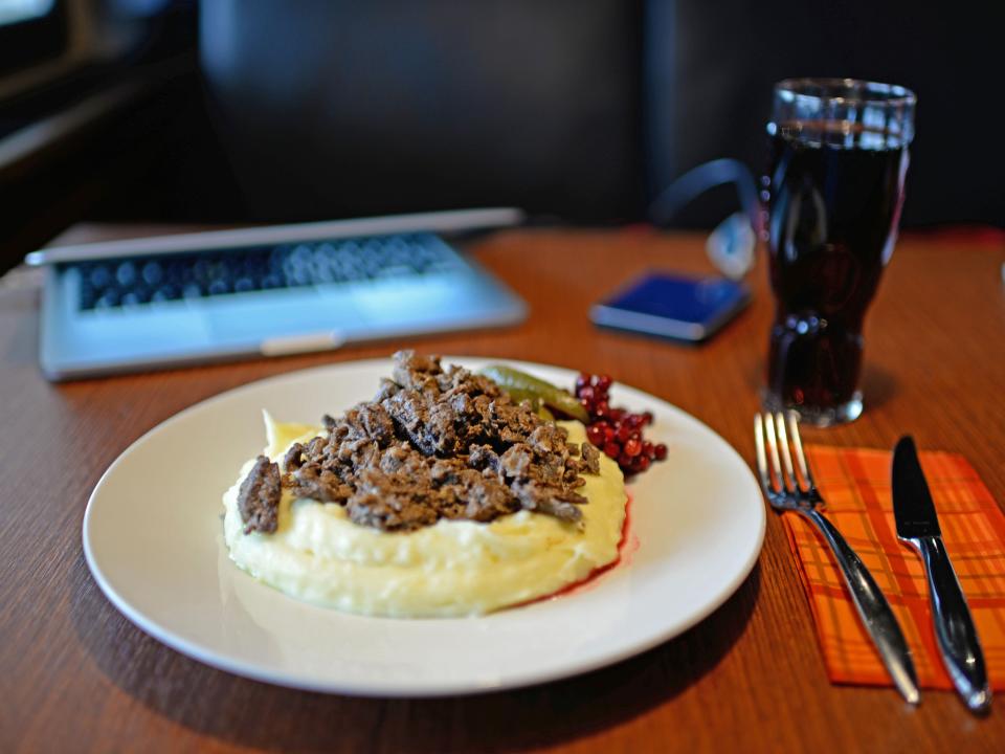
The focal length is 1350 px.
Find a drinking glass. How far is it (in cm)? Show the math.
Pixel: (830, 233)
Opposite edges: (808, 421), (846, 79)
Span in pixels = √((846 - 808)² + (421 - 79)²) = 344 px
Physical span ≈ 17.6 cm
Distance = focal length · physical span / span in pixels = 1350 · 17.6 / 344 = 69.1 cm
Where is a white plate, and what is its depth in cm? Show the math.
Pixel: (403, 656)
Opposite edges: (84, 546), (749, 567)
Span in pixels = √((749 - 84)² + (567 - 546)²) = 665 px
Physical span ≈ 26.5 cm
Distance = focal length · physical span / span in pixels = 1350 · 26.5 / 665 = 53.8 cm
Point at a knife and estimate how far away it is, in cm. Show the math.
Pixel: (939, 577)
Opposite edges: (897, 443), (981, 709)
Span in pixels = √((981 - 897)² + (709 - 443)²) = 279 px
Physical span ≈ 11.5 cm
Distance = focal length · physical span / span in pixels = 1350 · 11.5 / 279 = 55.6 cm
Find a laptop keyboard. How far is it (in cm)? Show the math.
Pixel: (257, 268)
Opposite edges: (81, 284), (454, 252)
Span in pixels = √((454 - 81)² + (284 - 252)²) = 374 px
Physical span ≈ 24.7 cm
Distance = focal length · physical span / span in pixels = 1350 · 24.7 / 374 = 89.2 cm
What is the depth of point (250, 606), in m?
0.524
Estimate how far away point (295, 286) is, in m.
0.868
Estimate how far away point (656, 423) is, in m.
0.656
